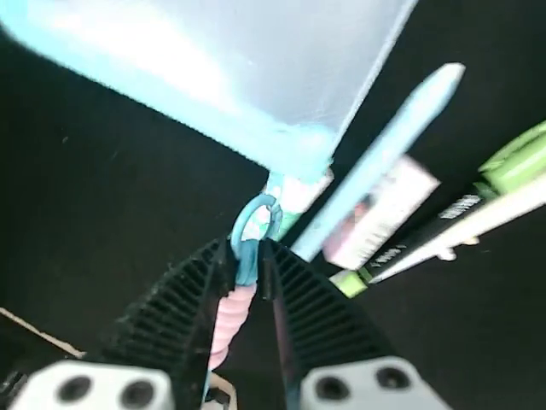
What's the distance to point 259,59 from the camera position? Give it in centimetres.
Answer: 16.6 cm.
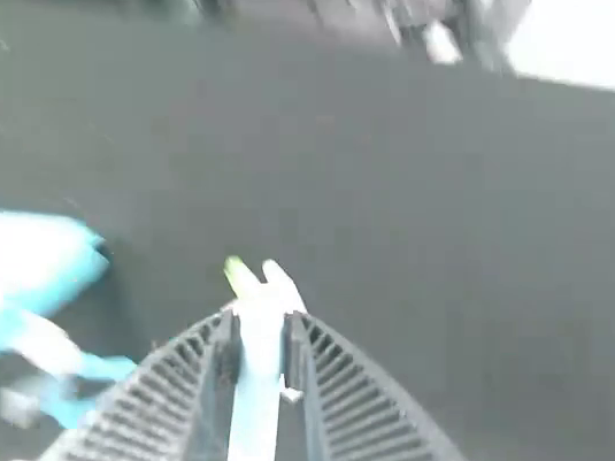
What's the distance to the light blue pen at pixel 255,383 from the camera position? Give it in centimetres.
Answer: 13.0 cm.
